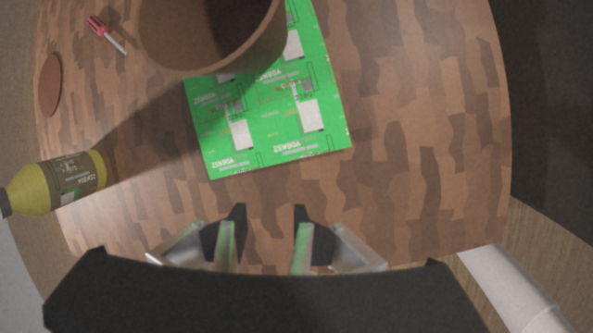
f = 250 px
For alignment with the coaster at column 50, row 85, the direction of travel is left.
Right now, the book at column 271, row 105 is 9cm from the gripper tips.
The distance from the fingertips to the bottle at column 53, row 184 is 24cm.
